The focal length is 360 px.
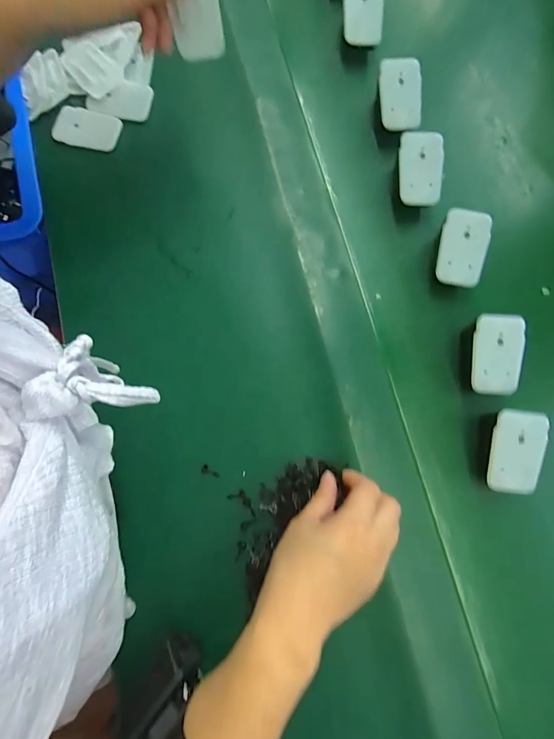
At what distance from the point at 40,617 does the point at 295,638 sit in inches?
5.69

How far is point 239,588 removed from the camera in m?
0.310

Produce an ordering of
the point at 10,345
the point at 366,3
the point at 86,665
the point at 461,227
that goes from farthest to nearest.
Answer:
1. the point at 366,3
2. the point at 461,227
3. the point at 86,665
4. the point at 10,345

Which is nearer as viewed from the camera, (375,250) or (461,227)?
(461,227)

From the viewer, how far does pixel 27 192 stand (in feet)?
1.191

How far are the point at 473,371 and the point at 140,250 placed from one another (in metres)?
0.444

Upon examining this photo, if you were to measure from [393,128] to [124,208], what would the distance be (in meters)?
0.322

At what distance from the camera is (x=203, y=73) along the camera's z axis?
0.379 metres

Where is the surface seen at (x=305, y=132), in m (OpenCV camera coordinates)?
(0.032, -0.265, 0.400)

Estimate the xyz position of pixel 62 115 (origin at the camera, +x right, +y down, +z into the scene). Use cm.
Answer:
(-23.1, -27.4, 38.6)

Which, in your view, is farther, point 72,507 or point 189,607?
point 189,607

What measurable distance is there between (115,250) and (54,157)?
128 millimetres

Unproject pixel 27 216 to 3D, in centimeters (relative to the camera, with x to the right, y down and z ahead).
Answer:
(-25.0, -15.3, 35.8)

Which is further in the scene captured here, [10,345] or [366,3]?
[366,3]

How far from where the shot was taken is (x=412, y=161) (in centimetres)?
35.1

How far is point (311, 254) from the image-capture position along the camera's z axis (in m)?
0.360

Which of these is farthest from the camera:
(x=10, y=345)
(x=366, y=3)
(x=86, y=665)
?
(x=366, y=3)

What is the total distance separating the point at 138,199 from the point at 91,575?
1.306 ft

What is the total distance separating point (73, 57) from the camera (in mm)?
386

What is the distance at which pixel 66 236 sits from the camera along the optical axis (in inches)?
19.31

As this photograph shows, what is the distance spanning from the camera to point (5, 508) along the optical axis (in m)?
0.160

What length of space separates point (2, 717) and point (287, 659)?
143mm

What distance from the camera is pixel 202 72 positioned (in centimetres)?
37.7
